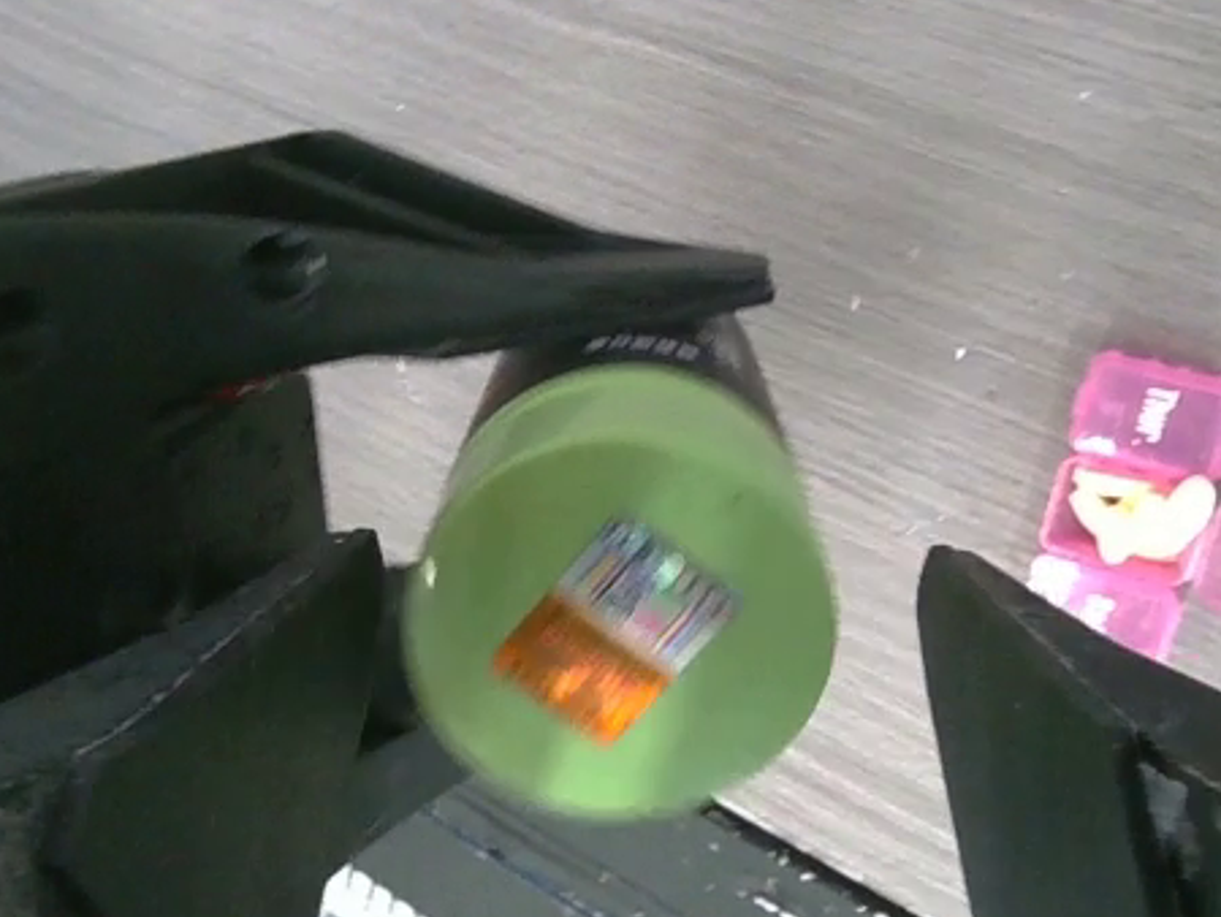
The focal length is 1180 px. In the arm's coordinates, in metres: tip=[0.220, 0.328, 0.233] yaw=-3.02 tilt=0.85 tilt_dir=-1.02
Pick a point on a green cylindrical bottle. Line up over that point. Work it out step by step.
Green cylindrical bottle: pixel (619, 625)
Where the gripper would land: (639, 573)
Gap right in the picture ≈ 0.005 m
Gap up in the picture ≈ -0.003 m
Picture right, in the arm's axes = (cos(yaw), sin(yaw)) = (cos(-3.02), sin(-3.02)) = (-0.993, -0.121)
Picture up, in the arm's axes = (-sin(yaw), cos(yaw)) = (0.121, -0.993)
Move = gap right · picture right + gap up · picture up = 0.005 · (-0.993, -0.121) + (-0.003) · (0.121, -0.993) = (-0.005, 0.002) m
Goal = tip + move = (0.220, 0.328) + (-0.005, 0.002) = (0.215, 0.330) m
Distance to move = √((-0.005)² + 0.002²) = 0.005 m
Lined up to begin with (within 0.02 m)? 0.005 < 0.02, so yes
